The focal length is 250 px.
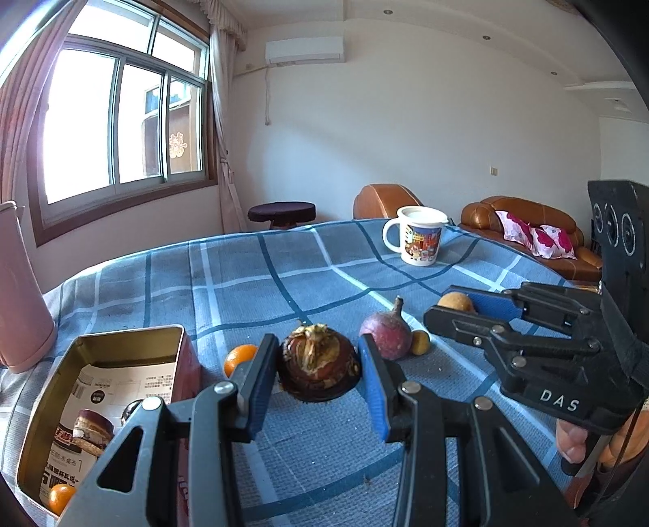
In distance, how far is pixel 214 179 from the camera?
2.07 meters

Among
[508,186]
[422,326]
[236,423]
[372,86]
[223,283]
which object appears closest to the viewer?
[236,423]

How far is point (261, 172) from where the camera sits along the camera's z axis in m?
2.35

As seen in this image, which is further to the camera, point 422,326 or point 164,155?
point 164,155

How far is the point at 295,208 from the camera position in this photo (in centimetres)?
207.9

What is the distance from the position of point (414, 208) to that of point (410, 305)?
239 millimetres

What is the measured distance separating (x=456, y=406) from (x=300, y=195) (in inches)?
99.50

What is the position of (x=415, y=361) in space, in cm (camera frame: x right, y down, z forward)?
(9.7, 8.2, 22.0)

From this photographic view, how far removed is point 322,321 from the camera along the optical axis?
0.29 m

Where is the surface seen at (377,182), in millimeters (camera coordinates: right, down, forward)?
(607, -955, 2306)

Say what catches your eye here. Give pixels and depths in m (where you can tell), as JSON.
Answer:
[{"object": "small orange fruit", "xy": [61, 498]}, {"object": "small yellow fruit", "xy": [421, 343], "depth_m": 0.222}, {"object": "stem", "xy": [398, 306], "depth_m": 0.225}, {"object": "open rectangular metal tin", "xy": [49, 405]}]

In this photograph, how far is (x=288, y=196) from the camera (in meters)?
2.44

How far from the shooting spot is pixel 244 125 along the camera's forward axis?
7.000 ft

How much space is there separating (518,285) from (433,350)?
0.769ft

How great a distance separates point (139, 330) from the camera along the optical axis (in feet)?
0.62

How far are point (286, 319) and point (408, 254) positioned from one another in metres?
0.28

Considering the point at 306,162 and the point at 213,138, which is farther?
the point at 306,162

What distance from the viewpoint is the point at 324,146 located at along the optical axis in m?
2.20
